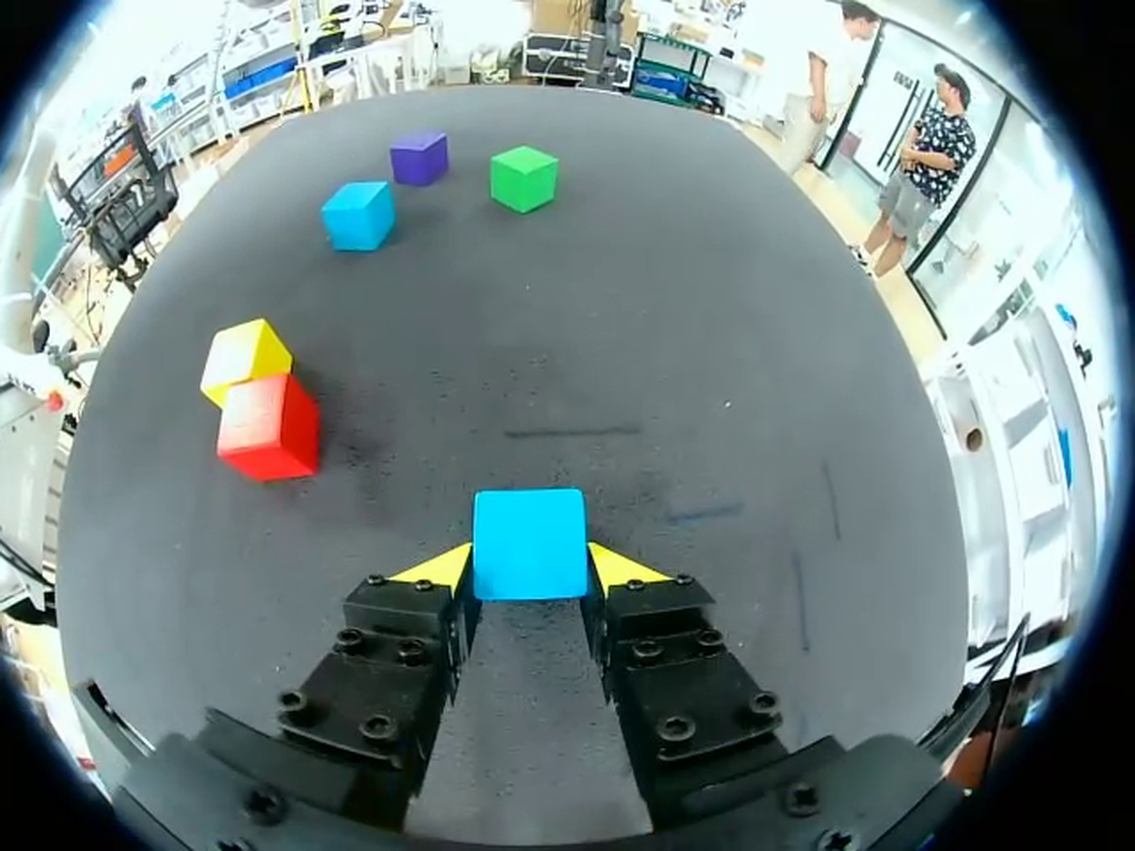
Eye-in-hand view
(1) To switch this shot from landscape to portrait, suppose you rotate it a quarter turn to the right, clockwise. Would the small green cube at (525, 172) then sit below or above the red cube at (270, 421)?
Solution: below
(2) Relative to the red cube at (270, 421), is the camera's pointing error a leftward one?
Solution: no
